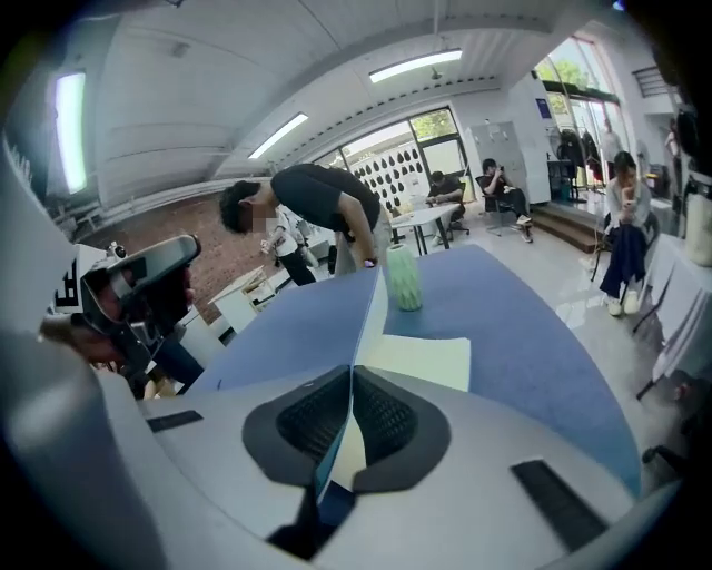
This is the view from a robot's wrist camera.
Query: depth from camera for the point at x=468, y=295
Answer in a sentence.
Result: The picture puts the point at x=468, y=295 at a depth of 286 mm.
Query: depth from camera for the cream page located at x=419, y=362
Answer in a sentence.
Result: The picture puts the cream page located at x=419, y=362 at a depth of 211 mm.
Query: depth from camera for the point at x=417, y=219
Answer in a sentence.
Result: The picture puts the point at x=417, y=219 at a depth of 1358 mm.
Query: depth from camera for the green vase located at x=404, y=279
Answer in a sentence.
Result: The picture puts the green vase located at x=404, y=279 at a depth of 287 mm.
Query: depth from camera for the point at x=490, y=371
Answer in a sentence.
Result: The picture puts the point at x=490, y=371 at a depth of 157 mm.
